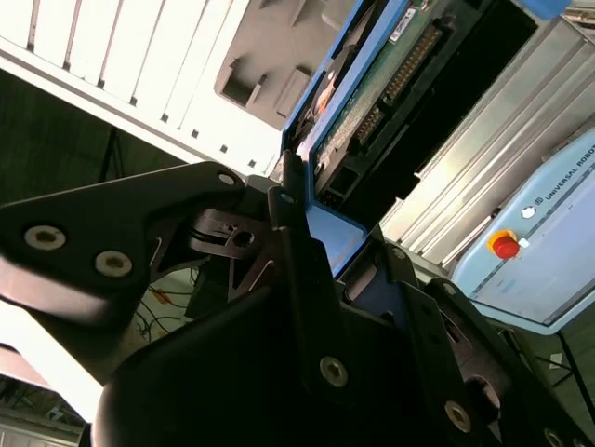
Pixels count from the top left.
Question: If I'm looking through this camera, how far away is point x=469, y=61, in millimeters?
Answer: 108 mm

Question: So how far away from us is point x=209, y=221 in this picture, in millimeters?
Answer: 104 mm

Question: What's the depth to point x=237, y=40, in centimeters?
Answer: 39.1 cm

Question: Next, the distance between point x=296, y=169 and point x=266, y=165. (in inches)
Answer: 13.4 in

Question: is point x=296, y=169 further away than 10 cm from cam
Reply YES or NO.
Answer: YES

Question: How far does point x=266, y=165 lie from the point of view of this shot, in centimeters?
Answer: 47.7 cm

